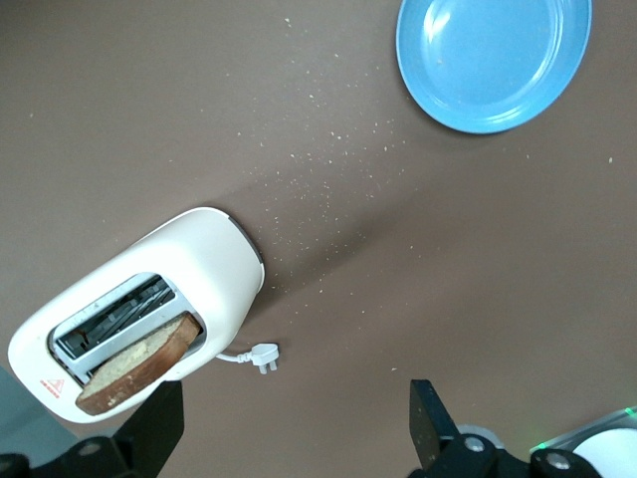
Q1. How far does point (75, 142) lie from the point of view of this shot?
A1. about 46.0 centimetres

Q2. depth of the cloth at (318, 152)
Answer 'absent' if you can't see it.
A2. absent

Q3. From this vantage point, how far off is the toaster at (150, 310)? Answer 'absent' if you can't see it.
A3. about 35.5 centimetres

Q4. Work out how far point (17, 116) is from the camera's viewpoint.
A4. about 45.2 centimetres

